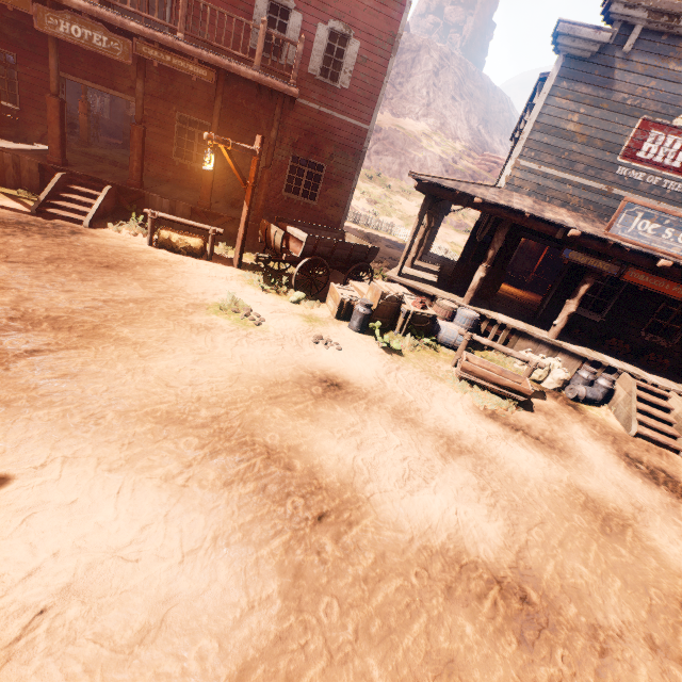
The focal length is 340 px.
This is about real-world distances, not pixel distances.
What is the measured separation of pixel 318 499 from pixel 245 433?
1.23 meters

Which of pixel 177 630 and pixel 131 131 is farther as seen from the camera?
pixel 131 131

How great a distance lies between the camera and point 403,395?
247 inches

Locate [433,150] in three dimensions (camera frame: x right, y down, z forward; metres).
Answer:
(13.50, -27.86, 49.94)

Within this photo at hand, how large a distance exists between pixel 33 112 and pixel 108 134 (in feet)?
40.0

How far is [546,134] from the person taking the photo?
9562 millimetres

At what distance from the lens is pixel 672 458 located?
7.51m

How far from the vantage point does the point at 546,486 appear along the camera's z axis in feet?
17.1

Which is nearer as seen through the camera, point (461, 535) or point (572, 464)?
point (461, 535)

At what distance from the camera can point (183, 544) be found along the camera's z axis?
294 cm

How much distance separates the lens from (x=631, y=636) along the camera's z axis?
347 cm

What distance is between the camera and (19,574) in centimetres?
242

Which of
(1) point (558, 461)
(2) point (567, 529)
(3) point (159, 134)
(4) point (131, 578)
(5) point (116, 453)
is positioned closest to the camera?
(4) point (131, 578)

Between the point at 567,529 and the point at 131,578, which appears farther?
the point at 567,529

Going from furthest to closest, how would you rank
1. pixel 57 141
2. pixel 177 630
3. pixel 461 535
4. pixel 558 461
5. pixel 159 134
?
pixel 159 134
pixel 57 141
pixel 558 461
pixel 461 535
pixel 177 630

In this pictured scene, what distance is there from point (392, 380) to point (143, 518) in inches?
182

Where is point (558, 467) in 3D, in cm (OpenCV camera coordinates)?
(370, 215, 580)

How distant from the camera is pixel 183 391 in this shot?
15.1 feet

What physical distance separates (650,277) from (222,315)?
9.96 meters

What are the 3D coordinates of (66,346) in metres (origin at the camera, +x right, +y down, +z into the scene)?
(-3.75, 0.08, 4.66)

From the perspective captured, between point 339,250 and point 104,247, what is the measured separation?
571 cm

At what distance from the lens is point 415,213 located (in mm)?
35531

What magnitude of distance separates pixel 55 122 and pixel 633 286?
16826 mm
